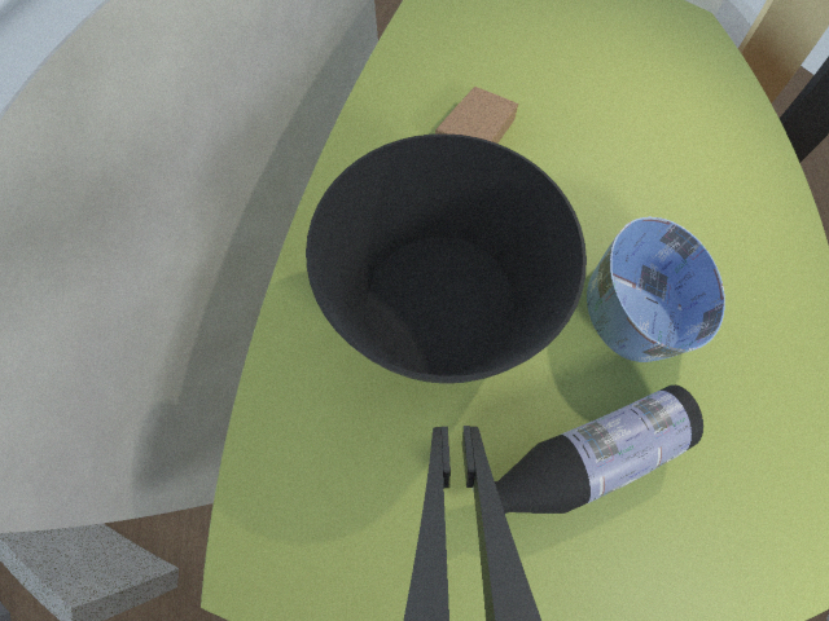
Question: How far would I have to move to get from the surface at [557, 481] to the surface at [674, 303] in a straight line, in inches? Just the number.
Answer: 9.0

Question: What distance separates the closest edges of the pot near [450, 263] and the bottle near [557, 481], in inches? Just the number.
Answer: 2.6

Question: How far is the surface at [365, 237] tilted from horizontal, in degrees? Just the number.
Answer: 78

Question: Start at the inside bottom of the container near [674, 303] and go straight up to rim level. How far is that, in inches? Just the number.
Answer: 2.5

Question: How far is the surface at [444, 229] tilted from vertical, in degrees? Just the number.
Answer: 14

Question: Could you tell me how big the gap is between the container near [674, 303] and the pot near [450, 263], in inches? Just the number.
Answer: 2.0

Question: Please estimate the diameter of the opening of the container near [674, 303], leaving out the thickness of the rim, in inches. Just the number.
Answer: 4.7

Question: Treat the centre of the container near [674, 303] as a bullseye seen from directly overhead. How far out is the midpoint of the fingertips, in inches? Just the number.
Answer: 9.0

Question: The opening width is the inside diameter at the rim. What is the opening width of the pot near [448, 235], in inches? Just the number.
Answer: 6.6

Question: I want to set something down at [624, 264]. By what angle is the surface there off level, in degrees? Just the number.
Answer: 0

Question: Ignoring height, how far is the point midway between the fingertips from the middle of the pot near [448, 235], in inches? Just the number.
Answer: 4.6

